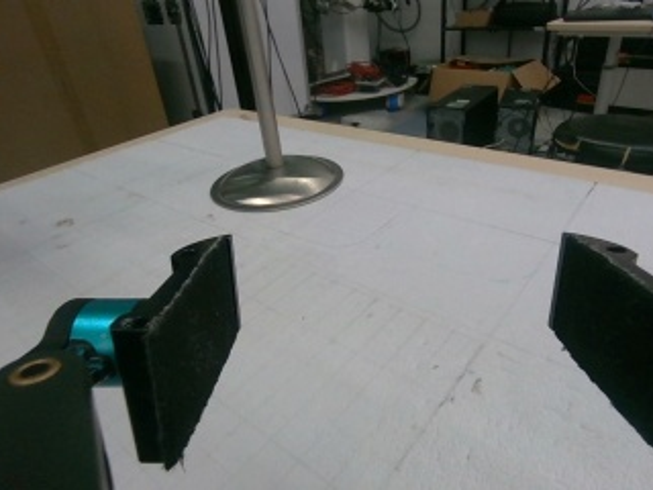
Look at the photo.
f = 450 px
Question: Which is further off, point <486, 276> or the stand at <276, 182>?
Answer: the stand at <276, 182>

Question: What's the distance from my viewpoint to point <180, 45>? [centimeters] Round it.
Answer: 228 cm

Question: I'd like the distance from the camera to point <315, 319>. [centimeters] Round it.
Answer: 30 cm

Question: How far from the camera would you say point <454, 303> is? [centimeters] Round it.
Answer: 30 cm

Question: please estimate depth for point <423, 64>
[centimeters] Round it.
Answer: 358 cm

